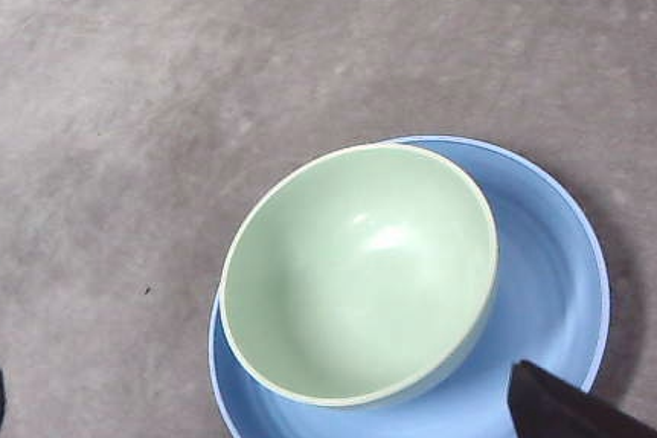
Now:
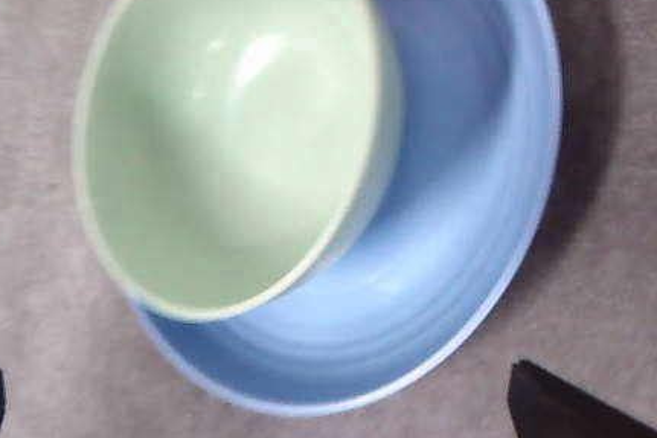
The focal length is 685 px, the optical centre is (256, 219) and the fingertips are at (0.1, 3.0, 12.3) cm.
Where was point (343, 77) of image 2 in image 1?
[446, 274]
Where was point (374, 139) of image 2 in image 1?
[476, 319]
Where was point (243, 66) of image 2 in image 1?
[371, 241]
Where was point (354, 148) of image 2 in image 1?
[456, 322]
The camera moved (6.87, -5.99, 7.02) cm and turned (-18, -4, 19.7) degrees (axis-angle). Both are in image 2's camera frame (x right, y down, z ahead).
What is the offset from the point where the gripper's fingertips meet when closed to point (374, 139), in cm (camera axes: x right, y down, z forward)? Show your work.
Match in image 1: (476, 319)
Lens distortion: small
Corrected for the turn = (476, 319) rotated by (18, 4, -19.7) degrees = (519, 13)
Disparity in x = 519 - 374 = 145 px
Pixels from centre = 519 - 256 = 263 px
Depth = (focal length · move right - pixels from centre · move ahead) / disparity = (685 · 6.87 - 263 · 7.02) / 145 = (4705.95 - 1846.26) / 145 = 2859.69 / 145 = 19.7 cm
Right of the camera = (x - centre x) · depth / focal length = (374 - 256) · 19.7 / 685 = 3.4 cm
Down from the camera = (y - centre y) · depth / focal length = (139 - 219) · 19.7 / 685 = -2.3 cm
From the fingertips = (right, down, depth) - fingertips = (3.4, -2.3, 19.7) - (0.1, 3.0, 12.3) = (3.3, -5.3, 7.4) cm
Is that point where the fingertips would close? no
